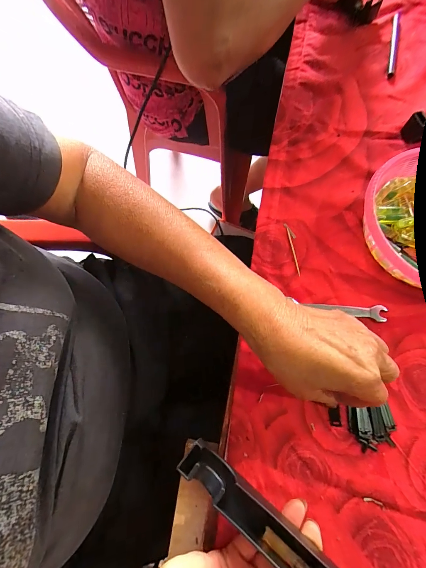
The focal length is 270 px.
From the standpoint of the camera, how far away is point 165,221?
22.6 cm

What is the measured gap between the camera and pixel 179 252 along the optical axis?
224 mm

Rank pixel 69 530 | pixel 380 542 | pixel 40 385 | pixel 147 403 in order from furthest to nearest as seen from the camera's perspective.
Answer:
pixel 147 403 → pixel 380 542 → pixel 69 530 → pixel 40 385

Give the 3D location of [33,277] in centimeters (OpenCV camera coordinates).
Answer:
(-13.6, -0.5, 20.2)

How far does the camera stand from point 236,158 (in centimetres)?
68.9

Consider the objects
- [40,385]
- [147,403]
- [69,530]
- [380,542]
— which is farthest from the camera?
[147,403]

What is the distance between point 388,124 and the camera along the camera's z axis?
37.8cm

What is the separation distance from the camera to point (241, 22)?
0.928ft

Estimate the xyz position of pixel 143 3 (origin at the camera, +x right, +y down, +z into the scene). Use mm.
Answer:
(-100, -404, 385)

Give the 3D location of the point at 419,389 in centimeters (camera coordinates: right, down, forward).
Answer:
(21.1, 10.8, 27.3)

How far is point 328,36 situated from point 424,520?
25.03 inches

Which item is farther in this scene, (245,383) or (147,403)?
(147,403)

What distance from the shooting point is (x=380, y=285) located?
0.31m

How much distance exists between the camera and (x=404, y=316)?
296mm

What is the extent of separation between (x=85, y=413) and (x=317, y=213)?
0.33 m

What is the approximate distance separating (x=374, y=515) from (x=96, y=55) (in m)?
0.67

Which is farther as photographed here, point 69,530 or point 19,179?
point 69,530

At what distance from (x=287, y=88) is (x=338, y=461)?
48.3 cm

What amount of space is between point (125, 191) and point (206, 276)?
100 millimetres

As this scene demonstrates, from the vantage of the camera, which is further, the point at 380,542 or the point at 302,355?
the point at 380,542

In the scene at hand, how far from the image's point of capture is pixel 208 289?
8.72 inches

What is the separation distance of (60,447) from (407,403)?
317 mm

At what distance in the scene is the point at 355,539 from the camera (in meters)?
0.24
